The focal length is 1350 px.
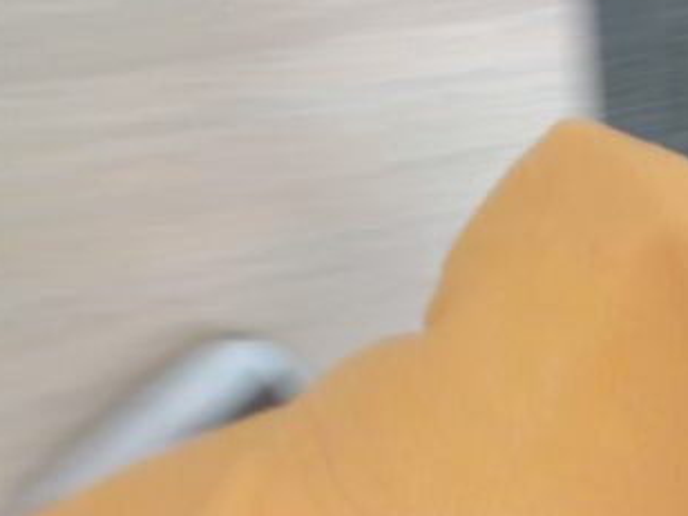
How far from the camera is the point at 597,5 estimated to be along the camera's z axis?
1.196 metres

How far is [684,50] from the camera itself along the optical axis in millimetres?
1222

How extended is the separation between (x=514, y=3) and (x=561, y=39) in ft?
0.053

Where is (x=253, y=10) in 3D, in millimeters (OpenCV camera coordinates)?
(-21, -58, 328)

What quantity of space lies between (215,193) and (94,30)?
0.147 ft

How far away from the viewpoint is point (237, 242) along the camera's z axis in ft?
1.089

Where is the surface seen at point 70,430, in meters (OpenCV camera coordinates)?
(-0.063, 0.040, 0.322)

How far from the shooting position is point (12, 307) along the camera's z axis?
31.7 cm

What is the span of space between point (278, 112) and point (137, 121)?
0.033 m

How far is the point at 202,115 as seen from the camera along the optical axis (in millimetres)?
326

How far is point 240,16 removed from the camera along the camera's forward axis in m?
0.327

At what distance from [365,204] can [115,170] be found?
0.061 m

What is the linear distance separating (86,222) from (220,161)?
3.4cm

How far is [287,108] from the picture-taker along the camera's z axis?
1.092 feet

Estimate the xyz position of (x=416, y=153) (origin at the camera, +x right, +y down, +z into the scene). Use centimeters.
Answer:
(1.8, -2.7, 34.4)

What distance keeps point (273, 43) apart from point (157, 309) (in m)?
0.069

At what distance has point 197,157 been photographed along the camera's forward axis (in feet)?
1.073

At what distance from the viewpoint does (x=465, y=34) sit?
345 millimetres
